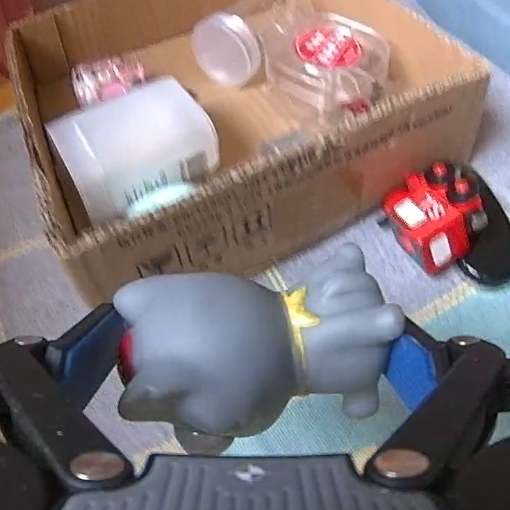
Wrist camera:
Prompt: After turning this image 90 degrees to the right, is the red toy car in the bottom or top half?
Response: Bottom.

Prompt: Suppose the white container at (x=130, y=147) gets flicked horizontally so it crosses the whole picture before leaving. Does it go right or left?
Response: Right.

